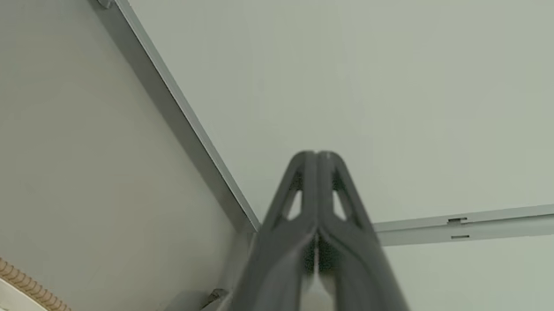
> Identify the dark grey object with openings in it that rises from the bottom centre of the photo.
It is the robot's or hand-held device's gripper, with its fingers pointing into the scene.
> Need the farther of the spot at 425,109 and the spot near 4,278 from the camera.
The spot at 425,109
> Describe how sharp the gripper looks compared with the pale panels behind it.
Gripper blurry, panels sharper
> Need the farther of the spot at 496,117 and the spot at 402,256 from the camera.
The spot at 402,256
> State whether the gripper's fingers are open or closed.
The gripper's fingers are closed, with their tips together.
